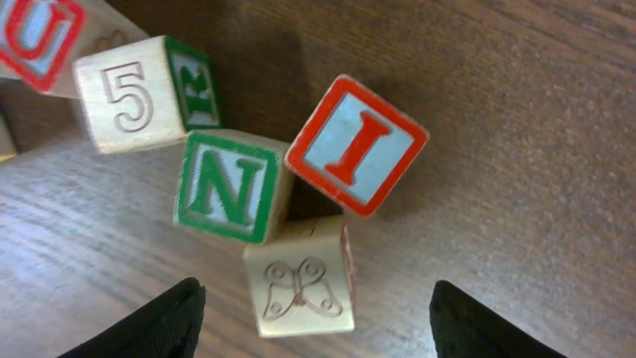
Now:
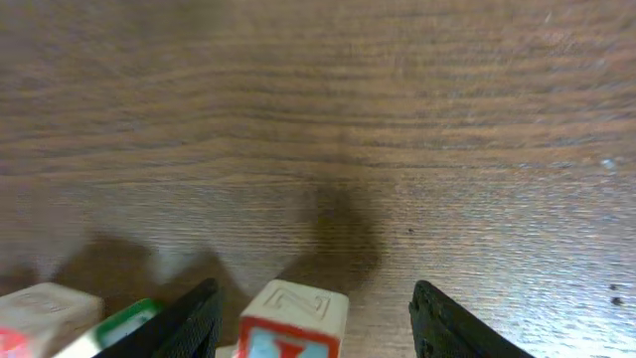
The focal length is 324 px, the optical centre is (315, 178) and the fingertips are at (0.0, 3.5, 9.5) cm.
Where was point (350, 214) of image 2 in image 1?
[455, 54]
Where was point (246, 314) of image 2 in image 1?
[343, 79]
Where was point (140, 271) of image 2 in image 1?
[212, 24]
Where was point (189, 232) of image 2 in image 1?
[279, 3]
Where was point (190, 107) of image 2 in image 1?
out of view
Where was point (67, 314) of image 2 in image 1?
[120, 25]
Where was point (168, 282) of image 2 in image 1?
[235, 51]
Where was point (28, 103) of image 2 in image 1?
out of view
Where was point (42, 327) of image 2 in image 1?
[97, 18]
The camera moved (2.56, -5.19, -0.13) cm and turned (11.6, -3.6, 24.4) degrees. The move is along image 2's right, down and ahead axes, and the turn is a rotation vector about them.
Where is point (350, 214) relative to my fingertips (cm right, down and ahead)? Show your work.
Match in image 1: (455, 54)
Lens distortion: small
With the camera's turn undone = (455, 54) rotated by (-11.6, 3.6, -24.4) degrees = (420, 73)
Disparity in y = 73 - 214 = -141 px
Pixels from centre = 73 - 178 = -105 px
Depth = (focal length * move down - pixels from centre * move ahead) / disparity = (324 * (-5.19) - (-105) * (-0.13)) / (-141) = (-1681.56 - 13.65) / (-141) = -1695.21 / (-141) = 12.0 cm
Right of the camera = (x - centre x) * depth / focal length = (350 - 315) * 12.0 / 324 = 1.3 cm
Down from the camera = (y - centre y) * depth / focal length = (214 - 178) * 12.0 / 324 = 1.3 cm
From the fingertips = (right, down, depth) - fingertips = (1.3, 1.3, 12.0) - (0.0, 3.5, 9.5) = (1.3, -2.2, 2.5) cm
Between the fingers? no
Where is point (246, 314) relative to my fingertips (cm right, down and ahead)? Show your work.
Match in image 1: (343, 79)
Lens distortion: small
With the camera's turn undone = (343, 79) rotated by (-11.6, 3.6, -24.4) degrees = (333, 139)
Disparity in y = 139 - 314 = -175 px
Pixels from centre = 139 - 178 = -39 px
Depth = (focal length * move down - pixels from centre * move ahead) / disparity = (324 * (-5.19) - (-39) * (-0.13)) / (-175) = (-1681.56 - 5.07) / (-175) = -1686.63 / (-175) = 9.6 cm
Right of the camera = (x - centre x) * depth / focal length = (246 - 315) * 9.6 / 324 = -2.0 cm
Down from the camera = (y - centre y) * depth / focal length = (314 - 178) * 9.6 / 324 = 4.0 cm
From the fingertips = (right, down, depth) - fingertips = (-2.0, 4.0, 9.6) - (0.0, 3.5, 9.5) = (-2.0, 0.5, 0.1) cm
Between the fingers? maybe
